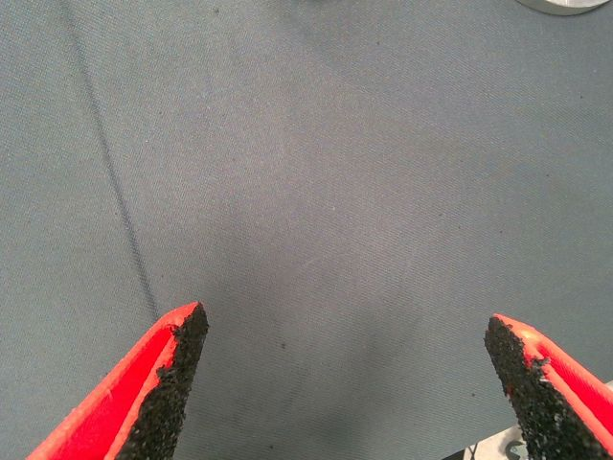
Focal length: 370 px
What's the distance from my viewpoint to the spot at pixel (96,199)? about 0.147 m
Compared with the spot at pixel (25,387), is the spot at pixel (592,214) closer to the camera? no
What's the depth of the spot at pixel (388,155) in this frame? about 0.180 m
